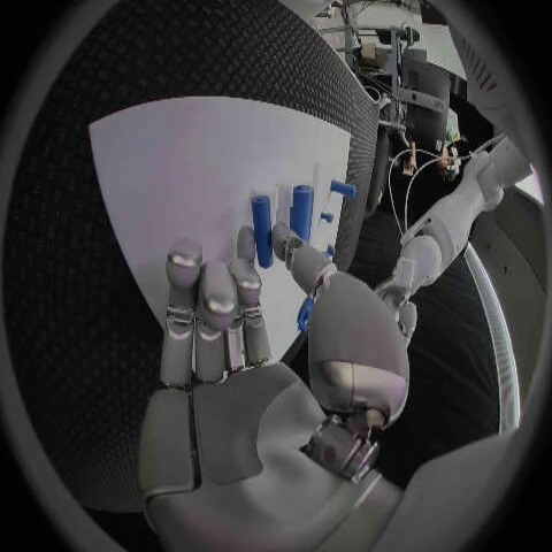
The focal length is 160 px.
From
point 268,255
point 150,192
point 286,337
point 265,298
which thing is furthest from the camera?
point 286,337

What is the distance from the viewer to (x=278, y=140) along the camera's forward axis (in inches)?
5.22

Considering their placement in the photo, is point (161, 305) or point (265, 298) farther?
point (265, 298)

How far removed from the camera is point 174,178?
8.1 centimetres

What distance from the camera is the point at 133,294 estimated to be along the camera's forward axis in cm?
8.5

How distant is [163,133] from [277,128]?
105 mm

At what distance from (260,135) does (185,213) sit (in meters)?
0.085

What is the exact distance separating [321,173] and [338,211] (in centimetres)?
14.4

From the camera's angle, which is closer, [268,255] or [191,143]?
[191,143]

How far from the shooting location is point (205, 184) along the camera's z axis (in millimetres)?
99

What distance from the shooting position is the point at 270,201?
0.507ft

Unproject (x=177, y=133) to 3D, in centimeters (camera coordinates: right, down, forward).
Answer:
(-5.9, -7.1, 7.1)

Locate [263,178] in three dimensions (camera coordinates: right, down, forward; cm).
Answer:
(-0.8, -7.4, 13.7)

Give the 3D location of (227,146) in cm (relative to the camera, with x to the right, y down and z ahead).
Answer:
(-3.4, -7.8, 9.9)

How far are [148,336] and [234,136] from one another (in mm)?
149

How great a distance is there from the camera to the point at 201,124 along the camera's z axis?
8.0 cm

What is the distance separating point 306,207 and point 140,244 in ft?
0.488

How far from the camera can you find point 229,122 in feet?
0.304

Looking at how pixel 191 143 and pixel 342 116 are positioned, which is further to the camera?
pixel 342 116

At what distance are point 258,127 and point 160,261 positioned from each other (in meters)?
0.118

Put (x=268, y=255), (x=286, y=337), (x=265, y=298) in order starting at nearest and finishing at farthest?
1. (x=268, y=255)
2. (x=265, y=298)
3. (x=286, y=337)

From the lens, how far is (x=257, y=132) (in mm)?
112

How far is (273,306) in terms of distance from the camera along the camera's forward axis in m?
0.235
